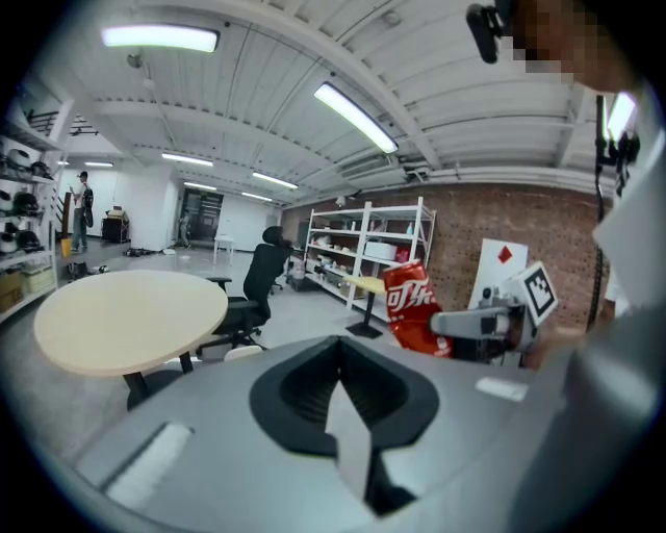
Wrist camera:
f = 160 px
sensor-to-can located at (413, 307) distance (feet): 0.5
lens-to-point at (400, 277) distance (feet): 0.6
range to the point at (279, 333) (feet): 5.3
